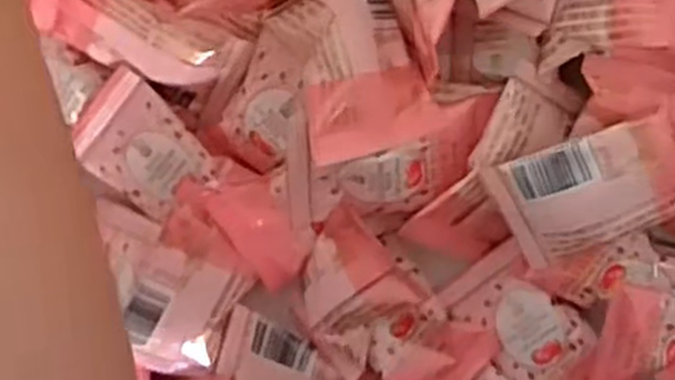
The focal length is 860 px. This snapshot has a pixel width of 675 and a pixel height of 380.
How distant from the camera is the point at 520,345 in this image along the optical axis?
0.945 ft

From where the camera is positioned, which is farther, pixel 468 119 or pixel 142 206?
pixel 142 206

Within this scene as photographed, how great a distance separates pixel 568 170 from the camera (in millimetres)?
252

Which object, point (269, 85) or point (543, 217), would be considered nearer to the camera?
point (543, 217)

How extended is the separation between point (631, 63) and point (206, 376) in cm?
18.8

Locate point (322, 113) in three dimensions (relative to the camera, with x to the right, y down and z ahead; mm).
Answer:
(-4, -23, 261)

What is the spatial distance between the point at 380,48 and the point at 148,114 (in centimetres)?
9.0

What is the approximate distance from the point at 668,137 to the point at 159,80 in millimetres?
172

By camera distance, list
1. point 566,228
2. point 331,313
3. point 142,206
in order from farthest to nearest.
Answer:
point 142,206, point 331,313, point 566,228

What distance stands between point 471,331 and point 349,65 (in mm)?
102

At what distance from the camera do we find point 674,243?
0.277 metres

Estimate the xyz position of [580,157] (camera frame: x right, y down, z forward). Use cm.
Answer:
(7.2, -1.0, 25.0)

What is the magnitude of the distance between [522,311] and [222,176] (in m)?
0.113

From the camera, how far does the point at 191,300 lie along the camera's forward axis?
1.031ft

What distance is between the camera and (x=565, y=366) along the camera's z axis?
28.4 centimetres

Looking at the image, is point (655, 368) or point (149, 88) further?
point (149, 88)

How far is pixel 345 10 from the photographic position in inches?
10.27

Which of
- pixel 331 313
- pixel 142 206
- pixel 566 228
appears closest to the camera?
pixel 566 228

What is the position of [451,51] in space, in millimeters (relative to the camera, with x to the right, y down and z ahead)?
(38, -47, 289)

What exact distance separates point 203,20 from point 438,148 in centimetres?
8.9

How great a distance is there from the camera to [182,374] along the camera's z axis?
0.333 metres

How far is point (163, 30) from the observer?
298mm

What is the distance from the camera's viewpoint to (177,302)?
1.029ft
